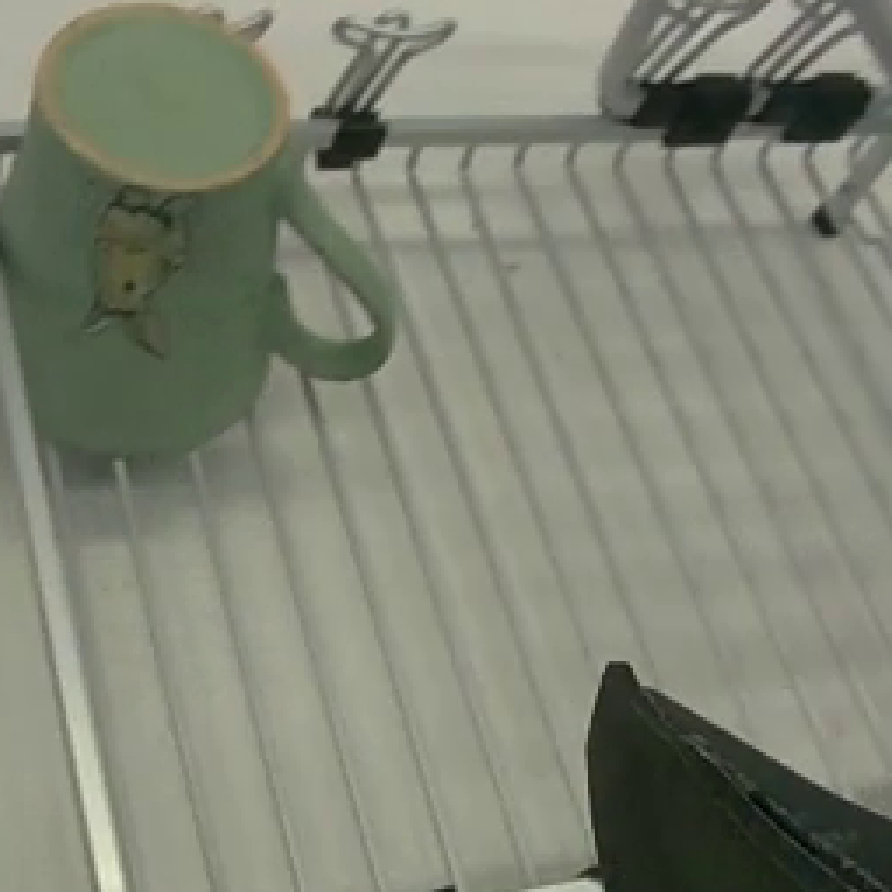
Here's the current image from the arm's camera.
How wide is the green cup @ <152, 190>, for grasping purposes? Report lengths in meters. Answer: Close to 0.096 meters.
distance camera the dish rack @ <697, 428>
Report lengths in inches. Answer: Close to 22.4 inches.
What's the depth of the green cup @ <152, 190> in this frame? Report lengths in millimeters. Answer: Roughly 367 millimeters.
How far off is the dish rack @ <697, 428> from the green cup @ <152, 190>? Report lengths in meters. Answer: About 0.295 meters apart.
